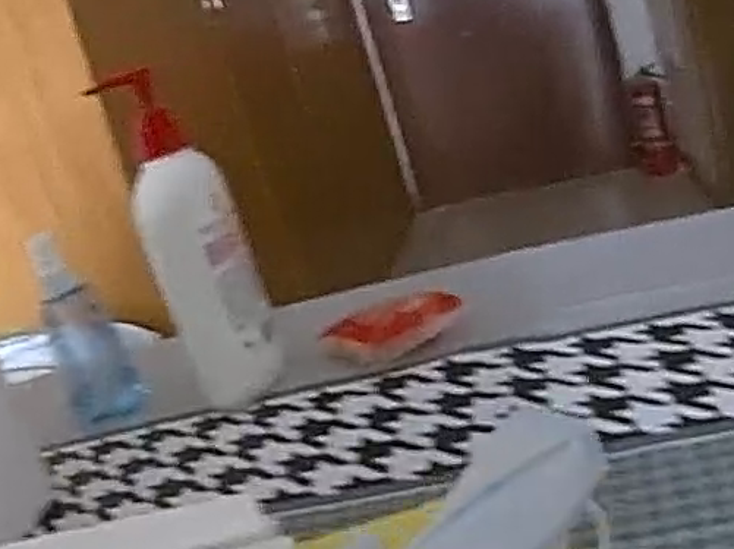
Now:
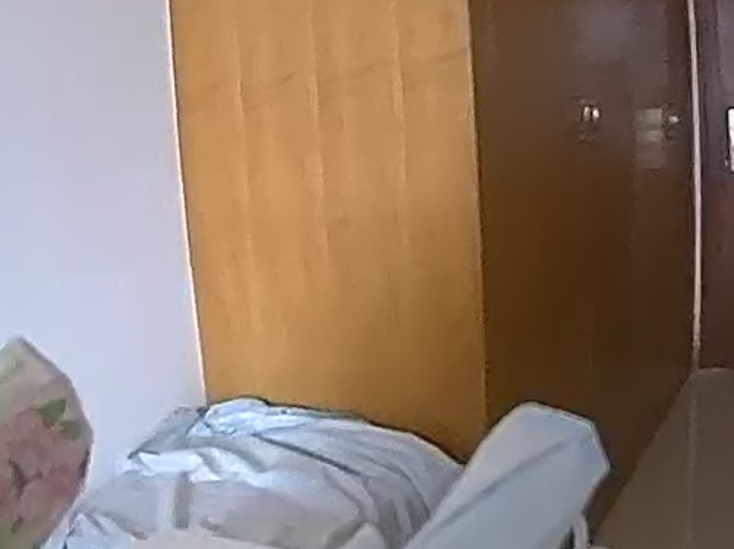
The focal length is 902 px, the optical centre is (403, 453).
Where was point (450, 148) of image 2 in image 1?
[65, 65]
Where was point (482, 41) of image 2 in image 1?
out of view
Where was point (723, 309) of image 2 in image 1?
[427, 151]
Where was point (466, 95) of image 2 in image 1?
[65, 16]
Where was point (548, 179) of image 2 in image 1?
[177, 68]
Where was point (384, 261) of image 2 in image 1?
[41, 181]
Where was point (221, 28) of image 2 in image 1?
out of view
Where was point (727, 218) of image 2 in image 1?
[406, 67]
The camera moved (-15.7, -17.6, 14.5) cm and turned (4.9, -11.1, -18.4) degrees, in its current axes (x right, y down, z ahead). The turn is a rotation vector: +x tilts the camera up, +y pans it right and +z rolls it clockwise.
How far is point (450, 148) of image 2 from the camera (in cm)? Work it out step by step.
Same point in image 1: (65, 65)
Lens distortion: too large to triangulate
Depth by eye ~ 131.3 cm
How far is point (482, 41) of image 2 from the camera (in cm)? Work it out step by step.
Same point in image 1: out of view, so can't triangulate
Depth by eye ~ 128.4 cm
